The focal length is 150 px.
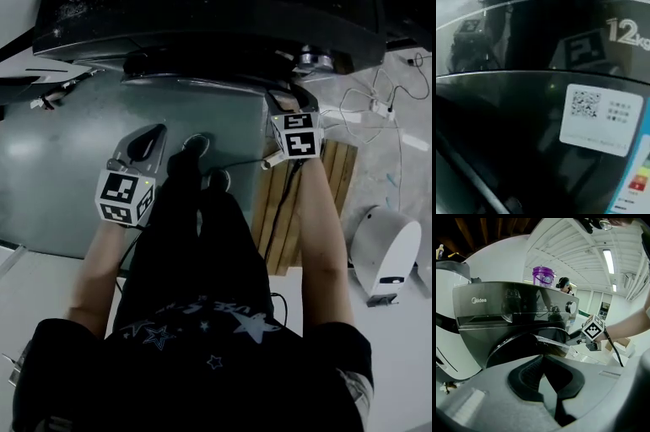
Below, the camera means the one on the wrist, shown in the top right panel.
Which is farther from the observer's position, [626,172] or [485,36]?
[485,36]

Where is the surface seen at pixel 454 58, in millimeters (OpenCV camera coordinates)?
(-63, -40, 104)

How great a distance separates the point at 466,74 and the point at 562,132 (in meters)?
0.077

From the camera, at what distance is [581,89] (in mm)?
75

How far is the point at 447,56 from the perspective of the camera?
0.107 meters

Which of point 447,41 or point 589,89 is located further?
point 447,41

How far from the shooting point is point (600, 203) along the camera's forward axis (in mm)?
77

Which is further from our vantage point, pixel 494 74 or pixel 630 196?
pixel 494 74

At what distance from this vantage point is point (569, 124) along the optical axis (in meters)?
0.079

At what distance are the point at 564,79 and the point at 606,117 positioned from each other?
2.6 centimetres

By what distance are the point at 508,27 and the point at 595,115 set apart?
0.065 metres

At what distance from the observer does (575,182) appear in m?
0.082

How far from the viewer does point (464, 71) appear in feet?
0.336

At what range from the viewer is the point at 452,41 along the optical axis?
0.332ft

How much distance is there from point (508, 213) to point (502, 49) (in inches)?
3.69

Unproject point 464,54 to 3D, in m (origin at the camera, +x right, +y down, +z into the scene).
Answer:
(-0.052, -0.040, 0.100)

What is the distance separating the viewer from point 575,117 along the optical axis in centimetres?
7.7

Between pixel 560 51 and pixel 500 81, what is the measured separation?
3.9 centimetres

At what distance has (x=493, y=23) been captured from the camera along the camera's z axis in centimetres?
8.6

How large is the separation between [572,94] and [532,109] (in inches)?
0.94

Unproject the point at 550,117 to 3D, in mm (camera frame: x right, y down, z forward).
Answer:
(4, 6, 83)
